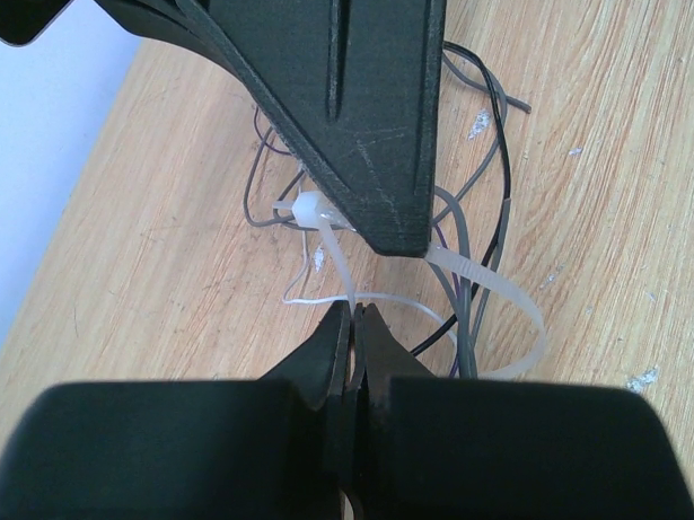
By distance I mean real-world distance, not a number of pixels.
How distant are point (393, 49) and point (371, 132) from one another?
18 mm

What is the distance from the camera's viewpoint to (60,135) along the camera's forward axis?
1.869 ft

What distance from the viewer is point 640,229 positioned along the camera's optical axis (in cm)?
16.7

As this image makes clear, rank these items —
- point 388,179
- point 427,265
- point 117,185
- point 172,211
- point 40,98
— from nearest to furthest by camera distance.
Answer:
point 388,179 → point 427,265 → point 172,211 → point 117,185 → point 40,98

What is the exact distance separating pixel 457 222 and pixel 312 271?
9.4 centimetres

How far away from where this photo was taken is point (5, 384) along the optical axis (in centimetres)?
48.0

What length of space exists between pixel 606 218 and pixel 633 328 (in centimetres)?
4.6

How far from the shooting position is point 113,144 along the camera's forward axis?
0.530m

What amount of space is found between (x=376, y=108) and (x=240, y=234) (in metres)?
0.236

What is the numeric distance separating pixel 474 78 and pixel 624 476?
244mm

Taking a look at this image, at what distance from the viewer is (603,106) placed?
0.629 ft

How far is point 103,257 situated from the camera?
0.442m

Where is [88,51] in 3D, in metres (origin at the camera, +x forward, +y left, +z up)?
(0.580, 0.340, 0.274)

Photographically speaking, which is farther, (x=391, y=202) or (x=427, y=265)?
(x=427, y=265)

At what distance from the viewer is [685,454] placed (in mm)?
138

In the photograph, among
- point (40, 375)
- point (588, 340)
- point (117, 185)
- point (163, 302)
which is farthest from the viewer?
point (117, 185)

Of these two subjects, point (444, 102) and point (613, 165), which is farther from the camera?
point (444, 102)

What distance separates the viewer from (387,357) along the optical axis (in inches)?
3.67

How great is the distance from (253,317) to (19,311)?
16.32 inches

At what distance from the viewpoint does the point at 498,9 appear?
246mm

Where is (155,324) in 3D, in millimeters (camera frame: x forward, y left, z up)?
(346, 151, -50)

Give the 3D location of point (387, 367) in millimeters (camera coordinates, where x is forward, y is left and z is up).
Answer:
(88, -8, -21)
